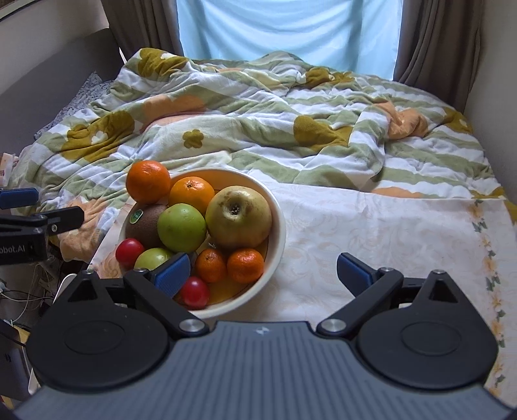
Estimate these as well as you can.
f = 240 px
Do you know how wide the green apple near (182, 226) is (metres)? About 0.050 m
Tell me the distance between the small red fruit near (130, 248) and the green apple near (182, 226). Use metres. About 0.068 m
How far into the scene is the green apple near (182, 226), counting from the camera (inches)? About 8.9 in
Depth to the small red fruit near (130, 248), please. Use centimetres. About 22.5 cm
